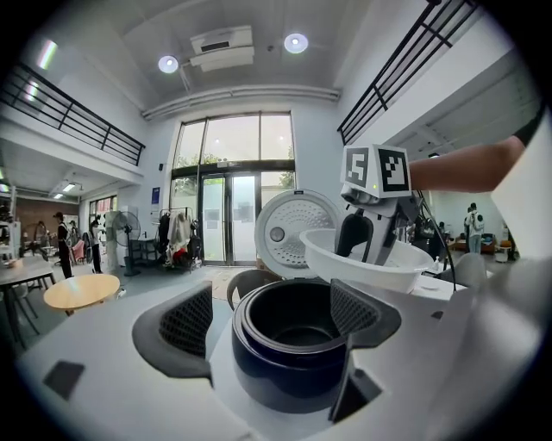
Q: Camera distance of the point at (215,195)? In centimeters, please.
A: about 405.9cm
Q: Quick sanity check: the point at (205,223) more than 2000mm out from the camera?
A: yes
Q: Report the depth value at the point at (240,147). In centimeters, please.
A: about 421.2cm
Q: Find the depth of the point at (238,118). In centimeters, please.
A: about 430.5cm
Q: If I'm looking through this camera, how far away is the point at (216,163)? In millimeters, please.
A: about 4026mm
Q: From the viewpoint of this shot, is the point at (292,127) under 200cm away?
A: no
